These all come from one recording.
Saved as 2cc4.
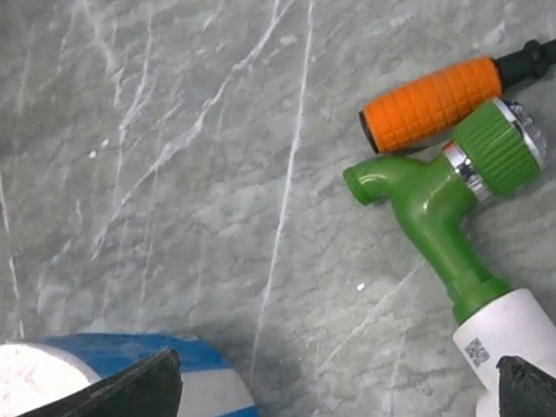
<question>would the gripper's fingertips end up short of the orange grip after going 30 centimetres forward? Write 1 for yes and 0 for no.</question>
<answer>0</answer>
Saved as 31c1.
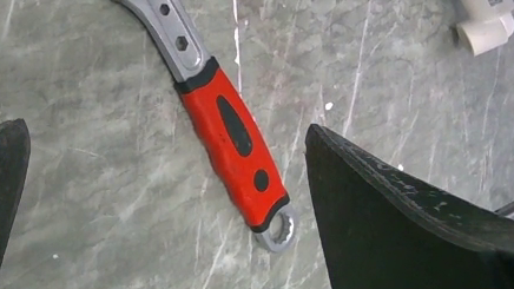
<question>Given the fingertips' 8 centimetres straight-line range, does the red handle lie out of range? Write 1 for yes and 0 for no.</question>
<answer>1</answer>
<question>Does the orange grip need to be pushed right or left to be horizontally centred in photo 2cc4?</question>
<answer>left</answer>
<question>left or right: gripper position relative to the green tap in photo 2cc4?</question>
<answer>left</answer>
